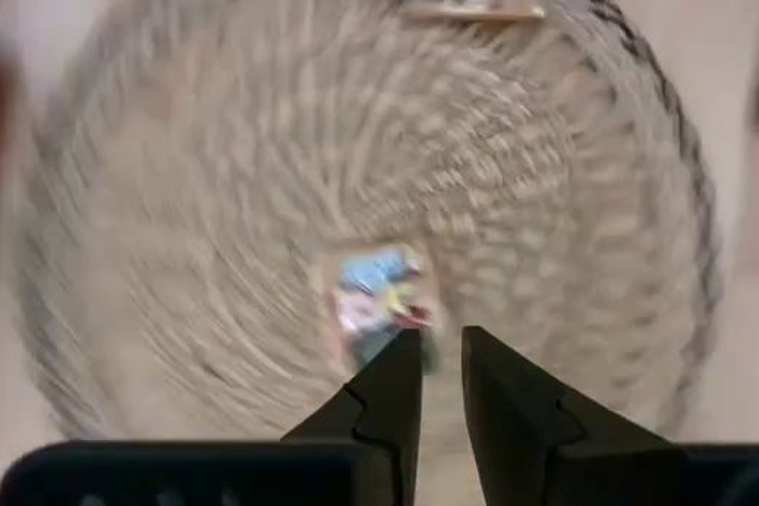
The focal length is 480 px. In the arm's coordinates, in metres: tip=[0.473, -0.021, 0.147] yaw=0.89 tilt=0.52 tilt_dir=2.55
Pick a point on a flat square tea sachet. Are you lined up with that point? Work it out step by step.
Flat square tea sachet: at (380, 299)
Spot straight below the gripper: (434, 350)
Error right in the picture ≈ -0.028 m
Error up in the picture ≈ 0.027 m
Picture right, in the arm's axes = (cos(yaw), sin(yaw)) = (cos(0.89), sin(0.89)) = (0.629, 0.777)
Picture up, in the arm's axes = (-sin(yaw), cos(yaw)) = (-0.777, 0.629)
Move = error right × picture right + error up × picture up = -0.028 × (0.629, 0.777) + 0.027 × (-0.777, 0.629) = (-0.039, -0.005) m
Goal = tip + move = (0.473, -0.021) + (-0.039, -0.005) = (0.434, -0.026) m
Distance to move = √((-0.039)² + (-0.005)²) = 0.039 m
Lined up (within 0.02 m)? 0.039 ≥ 0.02, so no
